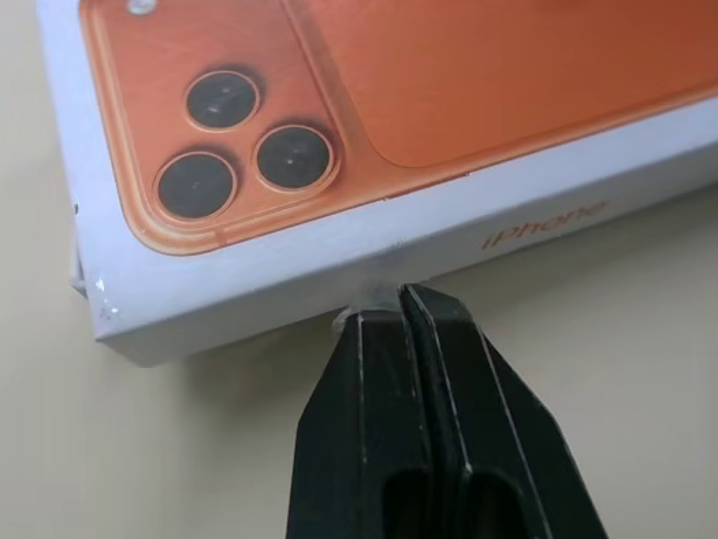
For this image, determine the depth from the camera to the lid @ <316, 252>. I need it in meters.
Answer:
0.090 m
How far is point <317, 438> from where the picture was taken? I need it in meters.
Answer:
0.065 m
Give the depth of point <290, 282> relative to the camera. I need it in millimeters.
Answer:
90 mm
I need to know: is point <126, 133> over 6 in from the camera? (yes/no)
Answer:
no
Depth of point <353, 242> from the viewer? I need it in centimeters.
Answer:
9.1 cm
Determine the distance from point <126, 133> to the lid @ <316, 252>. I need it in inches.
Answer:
1.7 in
